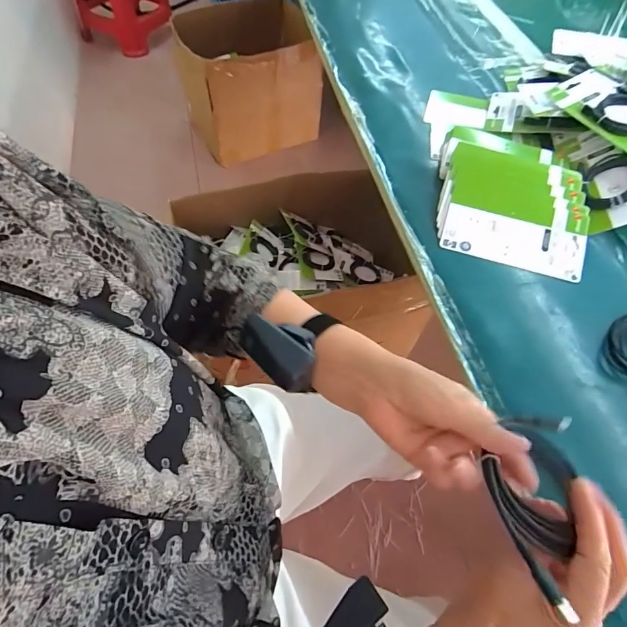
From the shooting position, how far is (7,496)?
15.4cm

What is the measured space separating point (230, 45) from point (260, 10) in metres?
0.184

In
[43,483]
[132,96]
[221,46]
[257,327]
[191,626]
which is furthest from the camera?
[132,96]

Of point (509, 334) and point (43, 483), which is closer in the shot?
point (43, 483)

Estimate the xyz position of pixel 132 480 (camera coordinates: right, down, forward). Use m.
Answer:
(-0.091, 0.084, 0.198)

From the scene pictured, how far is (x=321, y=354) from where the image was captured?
0.332 meters

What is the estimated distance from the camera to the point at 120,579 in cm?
19.5

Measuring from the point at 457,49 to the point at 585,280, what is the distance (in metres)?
0.613

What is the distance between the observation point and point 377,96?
2.408ft

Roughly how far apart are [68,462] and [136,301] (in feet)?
0.350

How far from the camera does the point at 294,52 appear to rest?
4.775 ft

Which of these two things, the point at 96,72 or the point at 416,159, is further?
the point at 96,72

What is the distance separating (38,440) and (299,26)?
185.4 cm

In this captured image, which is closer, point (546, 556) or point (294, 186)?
point (546, 556)

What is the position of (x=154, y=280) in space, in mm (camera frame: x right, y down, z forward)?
(-111, -23, 275)

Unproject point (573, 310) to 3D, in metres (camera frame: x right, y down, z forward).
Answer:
(0.324, -0.004, 0.491)

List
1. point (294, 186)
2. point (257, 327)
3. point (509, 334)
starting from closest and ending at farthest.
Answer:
point (257, 327)
point (509, 334)
point (294, 186)

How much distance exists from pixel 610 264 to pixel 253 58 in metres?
1.321

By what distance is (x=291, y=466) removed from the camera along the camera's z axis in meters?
0.579

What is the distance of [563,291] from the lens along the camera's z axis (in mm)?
505

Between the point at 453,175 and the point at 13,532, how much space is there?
1.937ft

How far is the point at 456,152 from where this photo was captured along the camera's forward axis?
0.590m

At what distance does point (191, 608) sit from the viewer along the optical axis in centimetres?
22.9
